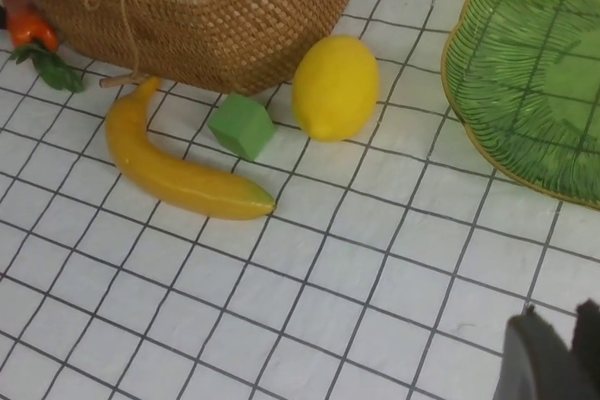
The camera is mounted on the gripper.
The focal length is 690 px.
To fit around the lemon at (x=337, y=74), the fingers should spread 6.6 centimeters.
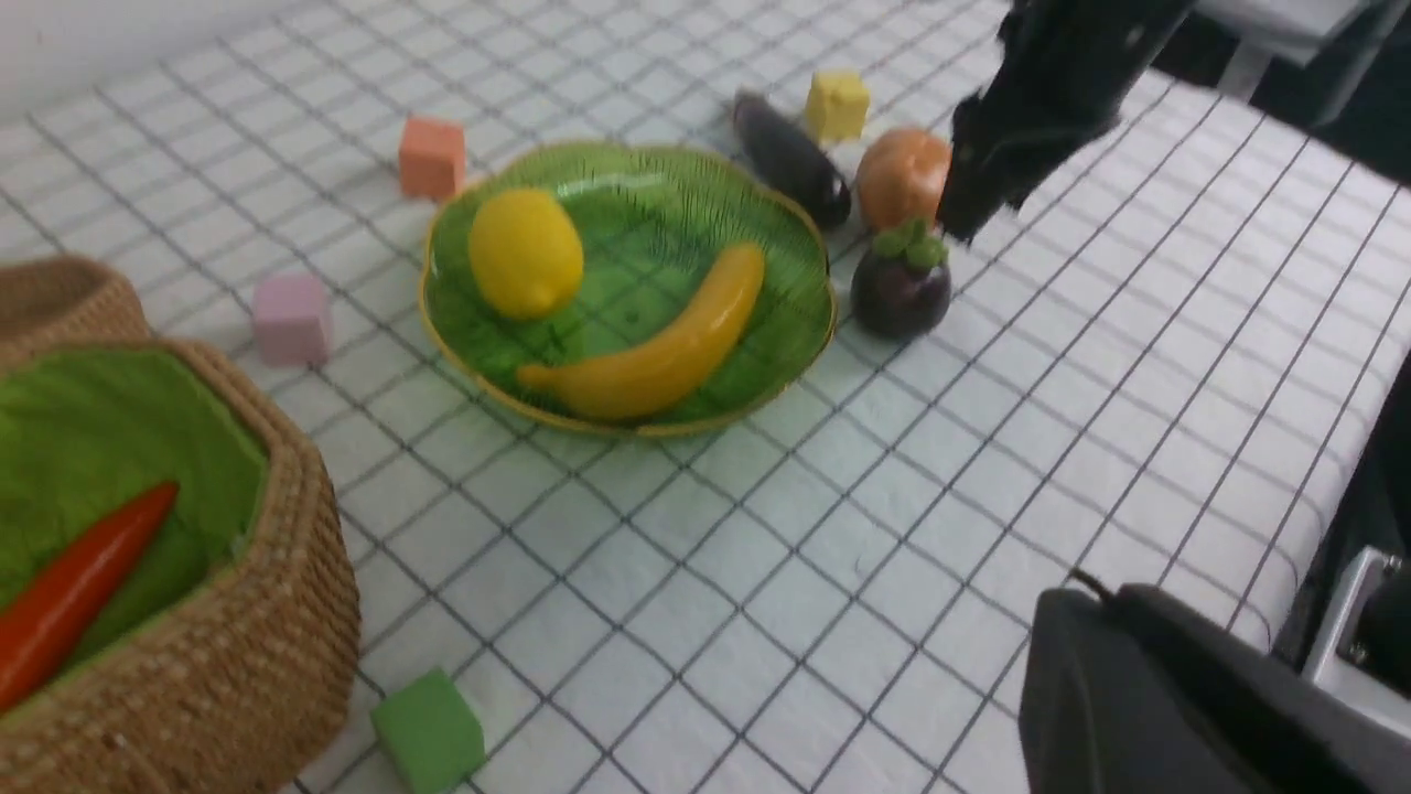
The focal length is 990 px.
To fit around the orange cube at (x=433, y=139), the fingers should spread 4.2 centimeters.
